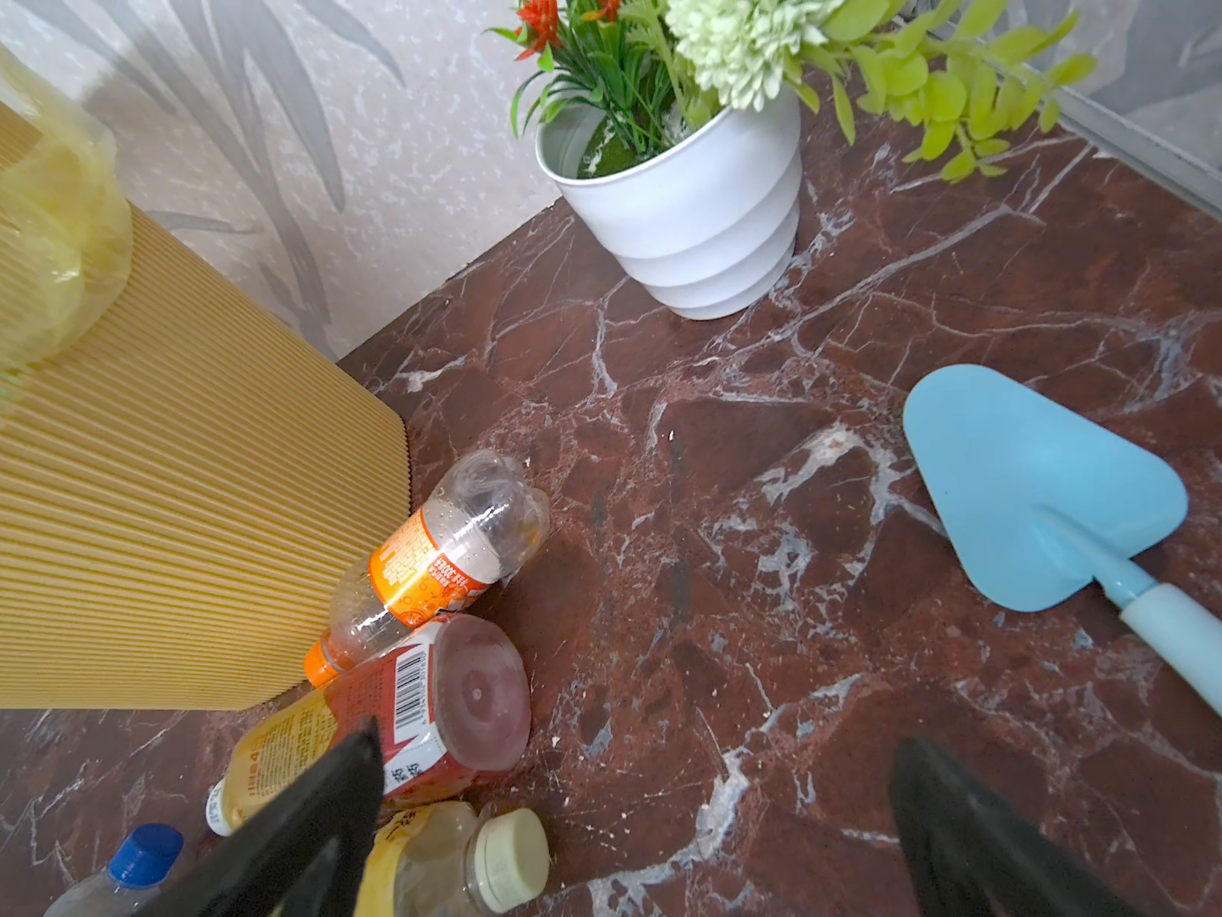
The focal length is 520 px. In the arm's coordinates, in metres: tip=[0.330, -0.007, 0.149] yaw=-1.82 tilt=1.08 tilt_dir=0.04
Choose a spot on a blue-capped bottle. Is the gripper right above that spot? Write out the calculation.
Blue-capped bottle: pixel (140, 861)
Where the gripper would land: (790, 776)
Offset right in the image ≈ -0.380 m
Offset up in the image ≈ -0.037 m
Image right, in the arm's axes = (cos(yaw), sin(yaw)) = (cos(-1.82), sin(-1.82)) = (-0.247, -0.969)
Image up, in the arm's axes = (-sin(yaw), cos(yaw)) = (0.969, -0.247)
Move = offset right · image right + offset up · image up = -0.380 · (-0.247, -0.969) + (-0.037) · (0.969, -0.247) = (0.058, 0.377) m
New position = tip + move = (0.330, -0.007) + (0.058, 0.377) = (0.388, 0.370) m
Length of the move = √(0.058² + 0.377²) = 0.381 m
Lined up (within 0.02 m)? 0.381 ≥ 0.02, so no
